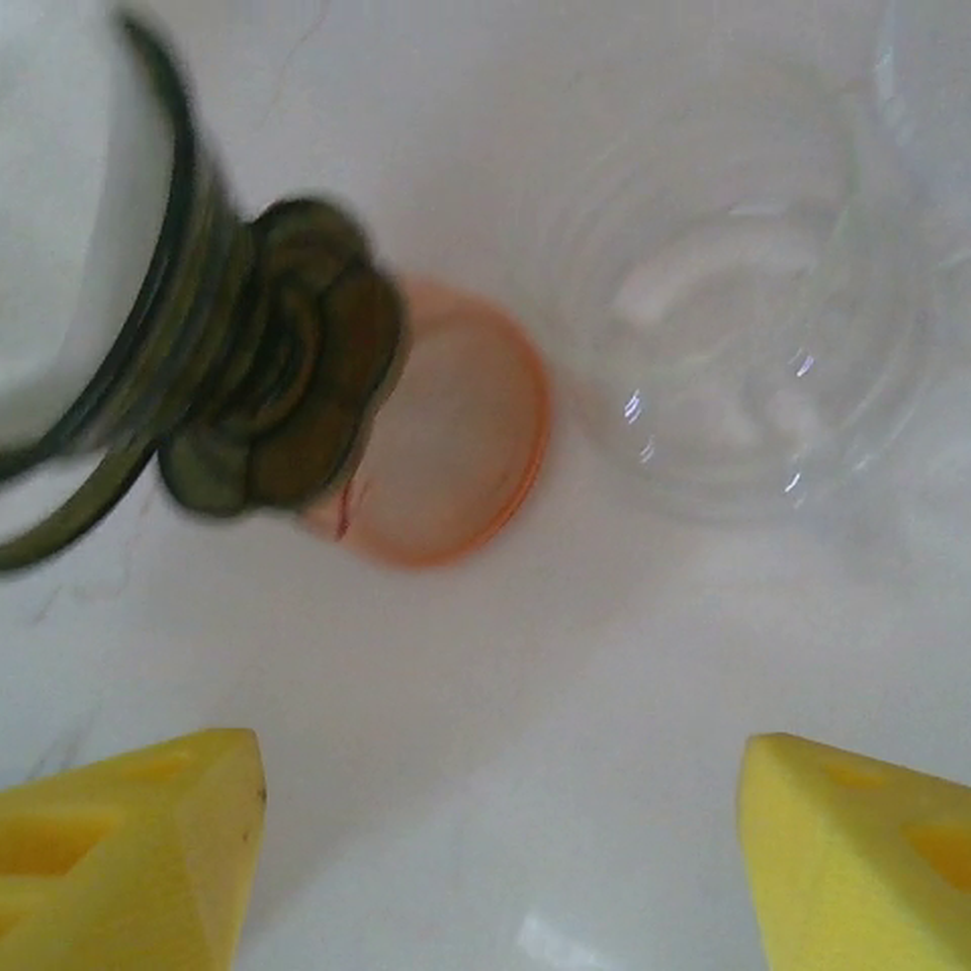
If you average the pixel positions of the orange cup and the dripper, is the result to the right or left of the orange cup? left
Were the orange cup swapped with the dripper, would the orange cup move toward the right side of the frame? no
